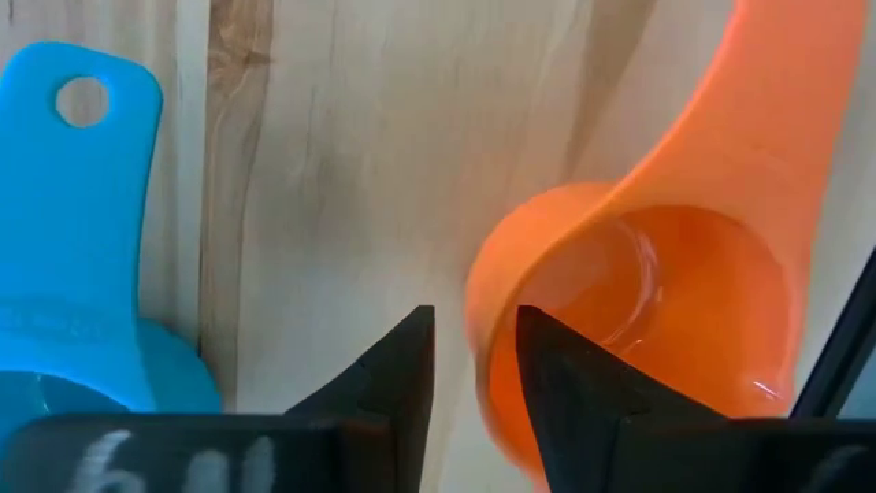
- If the orange measuring cup at 657,274's image x-coordinate (increasing rightward) were mistakenly reported using the teal cup at 69,234's, would the value be too large or too small?
- Too small
- Panning a tight window horizontally from the orange measuring cup at 657,274 toward the teal cup at 69,234: is that a pan to the right or left?
- Left
